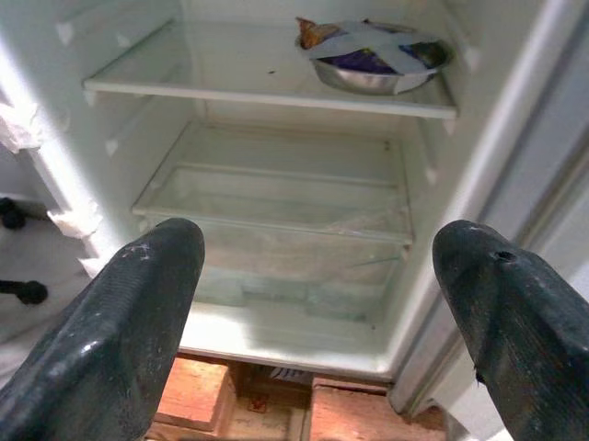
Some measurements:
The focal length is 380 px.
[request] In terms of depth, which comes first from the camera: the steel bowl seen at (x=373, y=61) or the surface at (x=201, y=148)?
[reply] the steel bowl seen at (x=373, y=61)
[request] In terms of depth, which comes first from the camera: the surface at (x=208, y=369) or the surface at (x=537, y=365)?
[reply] the surface at (x=537, y=365)
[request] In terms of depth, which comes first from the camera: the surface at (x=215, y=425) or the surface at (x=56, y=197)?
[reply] the surface at (x=56, y=197)
